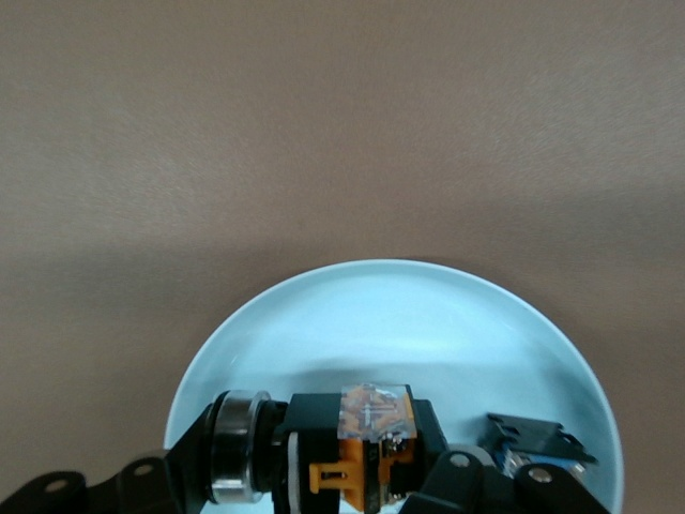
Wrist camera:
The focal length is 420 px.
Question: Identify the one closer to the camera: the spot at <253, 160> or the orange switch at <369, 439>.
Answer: I'd say the orange switch at <369, 439>.

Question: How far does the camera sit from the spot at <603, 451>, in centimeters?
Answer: The spot at <603, 451> sits about 16.2 cm away.

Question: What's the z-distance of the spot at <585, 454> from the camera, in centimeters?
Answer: 15.4 cm, roughly.

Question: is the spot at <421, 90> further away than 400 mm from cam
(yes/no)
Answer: No.

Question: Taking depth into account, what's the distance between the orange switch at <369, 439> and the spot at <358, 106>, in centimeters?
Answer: approx 12.4 cm

